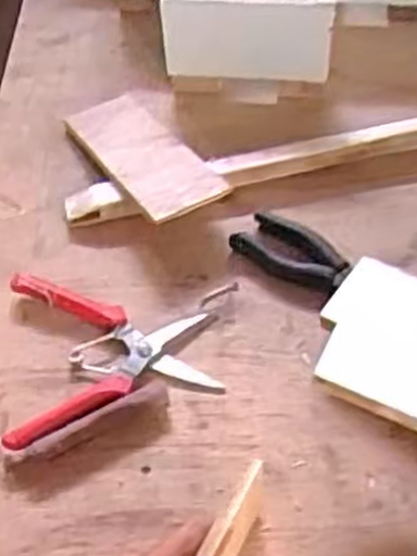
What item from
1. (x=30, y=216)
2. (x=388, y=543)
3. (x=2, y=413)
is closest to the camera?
(x=388, y=543)

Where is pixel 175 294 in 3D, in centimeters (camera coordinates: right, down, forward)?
(-2.6, 1.4, 64.1)

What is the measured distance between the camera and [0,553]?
516 millimetres

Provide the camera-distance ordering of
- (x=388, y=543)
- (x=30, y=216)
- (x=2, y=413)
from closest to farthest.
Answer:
(x=388, y=543) < (x=2, y=413) < (x=30, y=216)

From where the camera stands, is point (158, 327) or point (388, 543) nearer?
point (388, 543)

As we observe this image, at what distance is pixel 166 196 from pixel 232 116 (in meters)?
0.164

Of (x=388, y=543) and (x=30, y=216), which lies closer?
(x=388, y=543)

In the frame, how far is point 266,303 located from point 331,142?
169 mm

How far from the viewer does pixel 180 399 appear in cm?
58.2

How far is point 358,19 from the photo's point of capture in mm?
845

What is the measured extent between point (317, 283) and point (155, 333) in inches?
5.12

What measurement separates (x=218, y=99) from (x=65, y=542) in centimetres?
44.1

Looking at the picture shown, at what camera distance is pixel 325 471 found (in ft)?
1.781

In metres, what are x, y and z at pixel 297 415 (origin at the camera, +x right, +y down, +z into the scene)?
(0.062, 0.097, 0.571)

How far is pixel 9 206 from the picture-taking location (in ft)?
2.339

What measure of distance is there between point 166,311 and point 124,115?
0.755ft

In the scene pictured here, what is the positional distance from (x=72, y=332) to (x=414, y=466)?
0.268 meters

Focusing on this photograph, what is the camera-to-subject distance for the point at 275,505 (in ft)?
1.739

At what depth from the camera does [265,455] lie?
550 mm

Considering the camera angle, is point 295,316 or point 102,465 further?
point 295,316

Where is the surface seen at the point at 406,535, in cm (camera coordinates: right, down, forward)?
(12.5, 16.3, 51.1)

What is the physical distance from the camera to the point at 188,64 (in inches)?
30.53

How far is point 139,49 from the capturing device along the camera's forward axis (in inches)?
33.22
